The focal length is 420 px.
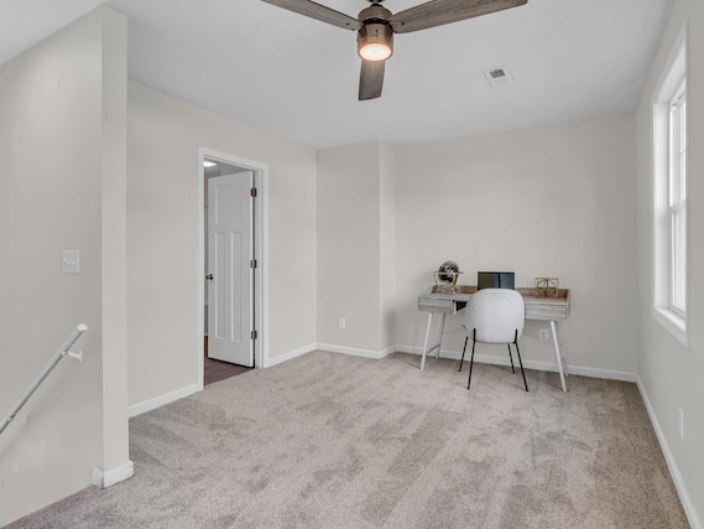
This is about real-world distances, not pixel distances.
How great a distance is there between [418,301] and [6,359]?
3.10 m

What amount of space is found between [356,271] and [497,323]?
67.1 inches

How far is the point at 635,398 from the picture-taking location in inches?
124

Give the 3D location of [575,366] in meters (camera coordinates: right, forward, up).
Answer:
(2.08, 3.80, -0.94)

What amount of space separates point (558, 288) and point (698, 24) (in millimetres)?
2604

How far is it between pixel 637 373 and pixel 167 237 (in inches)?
157

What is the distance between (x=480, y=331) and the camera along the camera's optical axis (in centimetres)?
345

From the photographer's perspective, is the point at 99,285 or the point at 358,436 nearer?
the point at 99,285

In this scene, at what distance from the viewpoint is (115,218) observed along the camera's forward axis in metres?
2.09

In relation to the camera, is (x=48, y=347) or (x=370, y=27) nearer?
(x=370, y=27)

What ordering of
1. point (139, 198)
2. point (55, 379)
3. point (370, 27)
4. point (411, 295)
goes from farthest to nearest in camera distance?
point (411, 295) → point (139, 198) → point (55, 379) → point (370, 27)

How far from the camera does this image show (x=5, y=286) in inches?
101

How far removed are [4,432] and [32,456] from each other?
380 mm

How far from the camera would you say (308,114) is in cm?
365

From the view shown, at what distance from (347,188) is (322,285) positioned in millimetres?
1131

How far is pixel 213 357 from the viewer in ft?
14.9

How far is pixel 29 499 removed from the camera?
2481mm

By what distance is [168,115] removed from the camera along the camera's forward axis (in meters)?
3.26

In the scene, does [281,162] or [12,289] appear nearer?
[12,289]

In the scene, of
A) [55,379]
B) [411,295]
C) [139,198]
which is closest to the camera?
[55,379]

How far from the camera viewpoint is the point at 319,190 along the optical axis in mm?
4844

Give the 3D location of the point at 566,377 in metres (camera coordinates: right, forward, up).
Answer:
(1.93, 3.71, -1.01)

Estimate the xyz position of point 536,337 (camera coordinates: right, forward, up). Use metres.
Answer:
(1.78, 3.96, -0.70)
